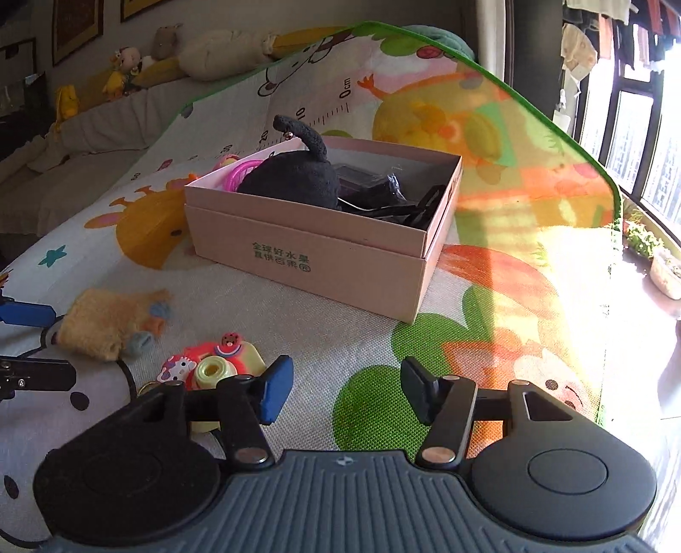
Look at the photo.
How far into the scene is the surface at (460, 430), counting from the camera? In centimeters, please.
6.4 centimeters.

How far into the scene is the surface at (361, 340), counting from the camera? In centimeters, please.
19.3 centimeters.

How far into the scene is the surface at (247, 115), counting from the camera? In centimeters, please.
61.3 centimeters.

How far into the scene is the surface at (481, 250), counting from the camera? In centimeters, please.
27.6 centimeters.

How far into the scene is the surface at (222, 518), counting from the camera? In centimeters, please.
3.8 centimeters.

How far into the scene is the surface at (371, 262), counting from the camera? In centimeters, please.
18.5 centimeters.

